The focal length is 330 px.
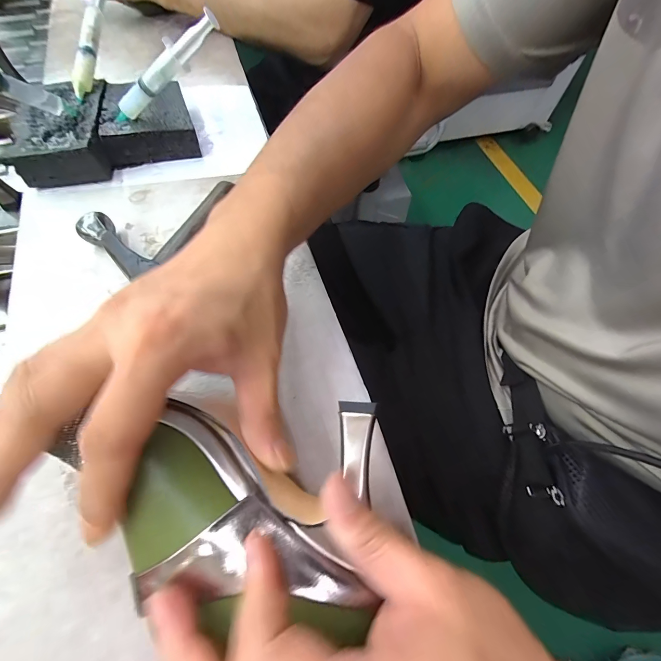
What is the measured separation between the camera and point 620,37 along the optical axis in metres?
0.192

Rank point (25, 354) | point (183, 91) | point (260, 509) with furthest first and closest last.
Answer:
point (183, 91) > point (25, 354) > point (260, 509)

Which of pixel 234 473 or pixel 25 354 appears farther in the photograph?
pixel 25 354

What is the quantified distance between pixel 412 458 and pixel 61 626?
283 millimetres

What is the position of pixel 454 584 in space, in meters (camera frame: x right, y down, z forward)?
(0.050, 0.103, 0.131)

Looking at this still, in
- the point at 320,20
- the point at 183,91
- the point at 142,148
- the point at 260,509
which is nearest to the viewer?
the point at 260,509

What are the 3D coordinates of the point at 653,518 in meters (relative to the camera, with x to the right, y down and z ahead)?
(0.240, 0.140, 0.240)

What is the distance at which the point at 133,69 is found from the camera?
0.449 metres

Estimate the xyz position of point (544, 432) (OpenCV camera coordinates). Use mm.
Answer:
(178, 85, 271)

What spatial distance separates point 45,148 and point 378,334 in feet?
1.302

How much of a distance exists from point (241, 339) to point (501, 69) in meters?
0.263

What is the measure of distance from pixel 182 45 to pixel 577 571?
556mm

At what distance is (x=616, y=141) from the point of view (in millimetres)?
210

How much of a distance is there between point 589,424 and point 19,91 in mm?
564

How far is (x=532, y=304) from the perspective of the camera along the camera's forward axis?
0.975ft

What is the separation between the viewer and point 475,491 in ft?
1.016

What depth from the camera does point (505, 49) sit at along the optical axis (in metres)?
0.221

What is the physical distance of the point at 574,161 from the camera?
0.245m

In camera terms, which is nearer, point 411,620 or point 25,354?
point 411,620

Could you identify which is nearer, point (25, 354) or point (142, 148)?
point (25, 354)

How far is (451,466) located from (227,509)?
242 mm

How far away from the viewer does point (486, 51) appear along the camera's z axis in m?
0.224

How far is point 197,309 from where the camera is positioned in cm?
14.9
